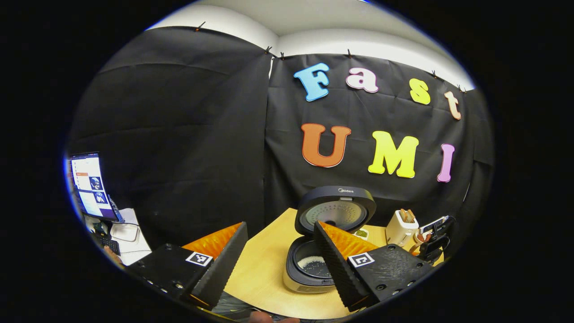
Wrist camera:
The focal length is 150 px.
I'd like the distance from the camera to point (272, 241). Roughly is fine.
The distance from the camera to point (272, 241) is 57 cm.
Measure point (272, 241) to point (353, 87), straight line. Roughly is fine.
Straight-line distance, point (272, 241) to point (353, 87): 114 cm.
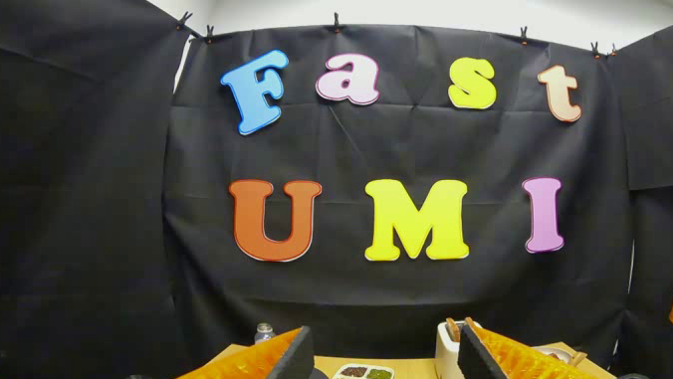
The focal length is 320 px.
I'd like the distance from the camera to point (496, 52). Roughly is fine.
The distance from the camera to point (496, 52) is 116 cm.
Measure point (352, 316) to point (542, 219), straight line. Roughly is fine.
Straight-line distance, point (352, 316) to point (542, 219): 79 cm.
